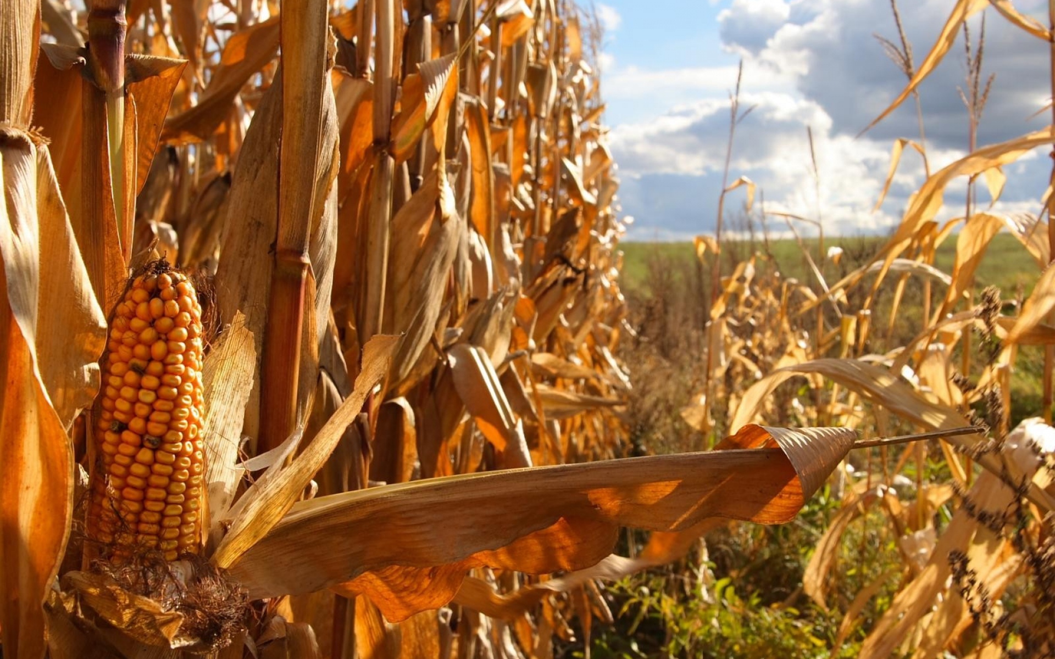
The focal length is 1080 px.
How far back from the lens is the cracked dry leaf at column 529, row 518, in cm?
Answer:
60.2
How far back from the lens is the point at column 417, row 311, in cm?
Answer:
84.5
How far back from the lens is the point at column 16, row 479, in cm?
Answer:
51.7
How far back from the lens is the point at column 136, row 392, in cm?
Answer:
53.5
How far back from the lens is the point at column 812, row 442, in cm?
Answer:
57.4
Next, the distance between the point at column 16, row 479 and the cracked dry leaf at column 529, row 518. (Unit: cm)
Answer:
26.2
